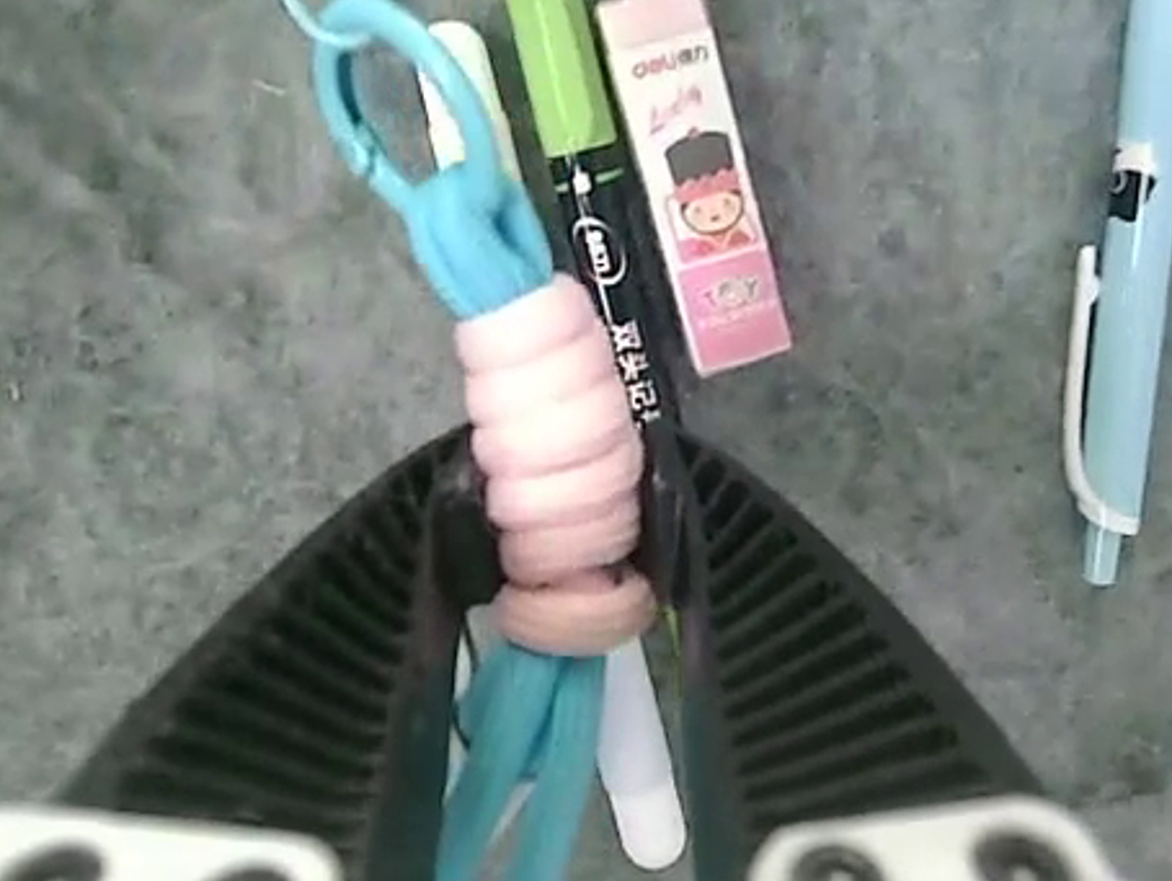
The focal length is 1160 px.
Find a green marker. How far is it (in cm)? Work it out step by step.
Position in the image: (561, 52)
Opposite edges: (549, 164), (621, 144)
Apparent size = sqrt((621 - 549)^2 + (164 - 144)^2) = 75 px
Actual size: about 1.2 cm
Depth = focal length * actual size / apparent size = 1160 * 1.2 / 75 = 18.6 cm
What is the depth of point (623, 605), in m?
0.121
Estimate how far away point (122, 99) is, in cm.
18.1
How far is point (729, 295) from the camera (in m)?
0.181
